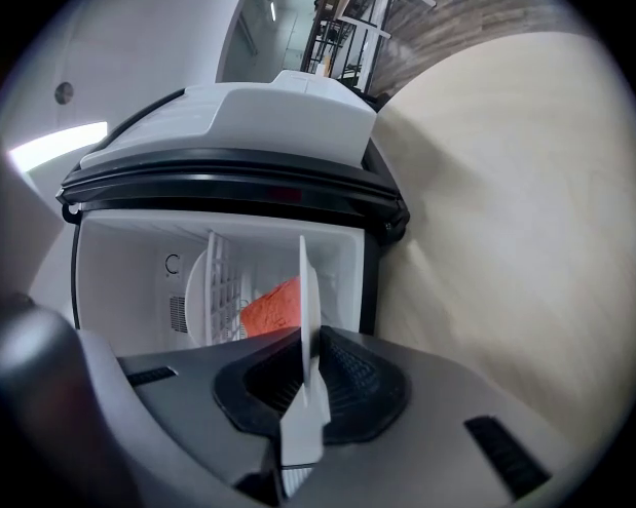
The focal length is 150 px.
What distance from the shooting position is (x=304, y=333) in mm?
93

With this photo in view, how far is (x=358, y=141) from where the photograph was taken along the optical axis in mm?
121

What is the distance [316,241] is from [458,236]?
15.2 cm

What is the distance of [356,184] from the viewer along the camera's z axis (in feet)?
0.410

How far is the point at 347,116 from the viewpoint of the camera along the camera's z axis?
4.07 inches

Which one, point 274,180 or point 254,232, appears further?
point 254,232

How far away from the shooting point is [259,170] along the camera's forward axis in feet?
0.348

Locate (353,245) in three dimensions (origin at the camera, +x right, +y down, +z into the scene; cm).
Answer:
(4.2, -1.0, 17.7)

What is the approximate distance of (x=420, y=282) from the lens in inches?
5.61

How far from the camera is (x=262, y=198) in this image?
4.97 inches

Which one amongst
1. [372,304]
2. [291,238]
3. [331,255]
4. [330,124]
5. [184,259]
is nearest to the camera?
[330,124]

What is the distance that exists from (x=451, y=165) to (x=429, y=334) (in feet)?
0.530

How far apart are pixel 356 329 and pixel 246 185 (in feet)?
0.595

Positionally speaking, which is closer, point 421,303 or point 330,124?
point 330,124

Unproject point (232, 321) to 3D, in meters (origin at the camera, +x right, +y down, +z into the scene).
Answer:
(-0.155, 0.123, 0.249)

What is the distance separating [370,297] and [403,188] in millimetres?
141

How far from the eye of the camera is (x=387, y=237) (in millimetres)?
171
